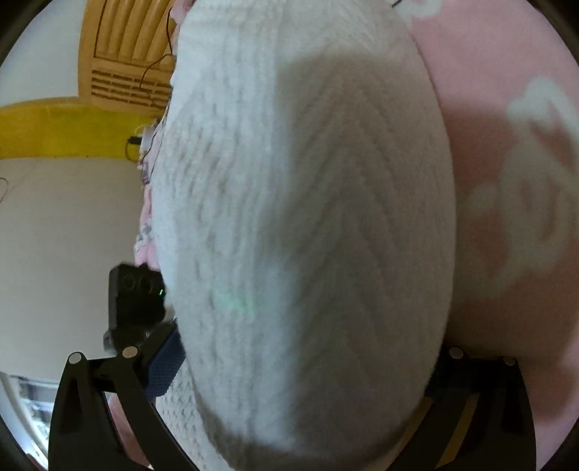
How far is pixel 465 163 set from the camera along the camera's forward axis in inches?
2.51

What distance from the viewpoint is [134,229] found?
3.896 ft

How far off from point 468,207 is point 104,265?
4.994 ft

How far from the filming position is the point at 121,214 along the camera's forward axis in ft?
3.728

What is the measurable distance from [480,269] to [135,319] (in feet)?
0.910

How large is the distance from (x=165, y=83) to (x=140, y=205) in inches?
33.88

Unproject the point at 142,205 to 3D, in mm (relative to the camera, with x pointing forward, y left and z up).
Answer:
(1239, 949, 202)

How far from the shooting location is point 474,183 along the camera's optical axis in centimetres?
6.2

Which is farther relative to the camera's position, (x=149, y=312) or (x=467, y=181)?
(x=149, y=312)

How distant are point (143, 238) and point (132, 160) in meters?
0.962

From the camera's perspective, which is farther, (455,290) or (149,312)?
(149,312)

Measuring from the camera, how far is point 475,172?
0.061 metres

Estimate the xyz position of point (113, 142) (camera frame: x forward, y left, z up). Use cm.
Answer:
(96.4, 104.0, 55.6)

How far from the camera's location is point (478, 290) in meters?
0.060

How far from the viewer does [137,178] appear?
1.227 meters

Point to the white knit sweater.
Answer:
[306,217]

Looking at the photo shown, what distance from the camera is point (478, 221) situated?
6.1 centimetres

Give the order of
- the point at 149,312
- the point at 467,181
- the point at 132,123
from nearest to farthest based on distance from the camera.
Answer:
1. the point at 467,181
2. the point at 149,312
3. the point at 132,123
